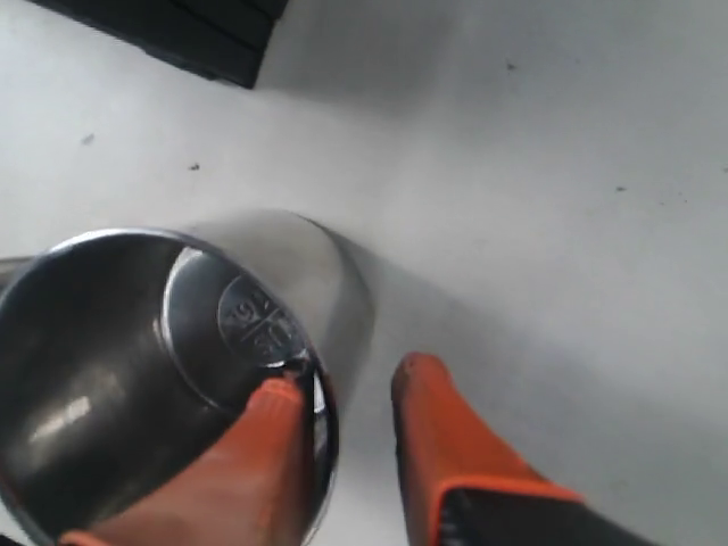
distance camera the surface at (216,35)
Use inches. 5.8
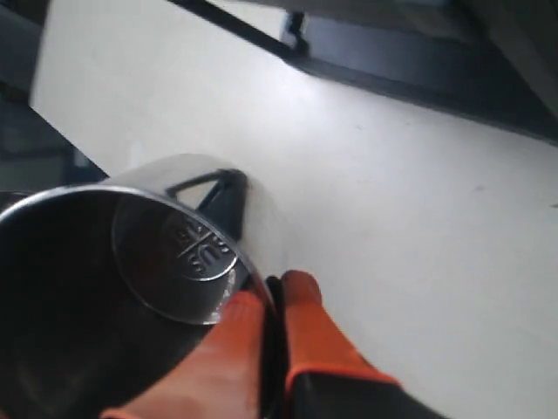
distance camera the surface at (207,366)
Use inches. 3.0
